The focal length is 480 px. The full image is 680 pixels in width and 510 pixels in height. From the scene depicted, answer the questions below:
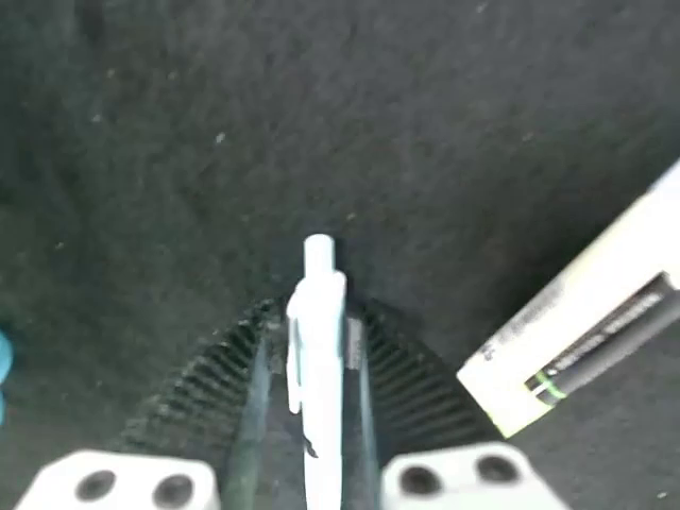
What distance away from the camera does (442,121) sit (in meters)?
0.094

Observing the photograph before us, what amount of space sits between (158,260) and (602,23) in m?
0.104

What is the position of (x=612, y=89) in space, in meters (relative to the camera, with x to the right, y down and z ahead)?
(0.051, -0.029, 0.089)

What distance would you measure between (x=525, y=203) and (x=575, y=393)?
6.1 centimetres

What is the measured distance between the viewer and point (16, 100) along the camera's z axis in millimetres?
99

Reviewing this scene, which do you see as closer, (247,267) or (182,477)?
(182,477)

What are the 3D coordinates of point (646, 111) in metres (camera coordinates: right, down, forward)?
(0.058, -0.026, 0.090)

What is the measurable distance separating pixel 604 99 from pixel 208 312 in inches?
3.94

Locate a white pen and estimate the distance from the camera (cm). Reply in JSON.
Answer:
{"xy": [317, 267], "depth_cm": 11.0}

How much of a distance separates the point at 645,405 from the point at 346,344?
0.084 meters

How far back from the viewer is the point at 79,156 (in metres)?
0.104

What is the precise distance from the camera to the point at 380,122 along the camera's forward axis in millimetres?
95

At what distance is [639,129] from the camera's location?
0.301 feet

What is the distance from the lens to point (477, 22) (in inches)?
3.33

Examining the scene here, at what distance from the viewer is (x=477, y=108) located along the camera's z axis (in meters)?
0.092

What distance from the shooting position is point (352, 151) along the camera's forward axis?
9.9cm

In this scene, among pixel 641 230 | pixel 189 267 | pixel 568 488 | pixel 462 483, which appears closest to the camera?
pixel 462 483

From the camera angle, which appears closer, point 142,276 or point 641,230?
point 641,230

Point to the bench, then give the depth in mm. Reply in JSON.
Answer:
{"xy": [446, 118], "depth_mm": 94}
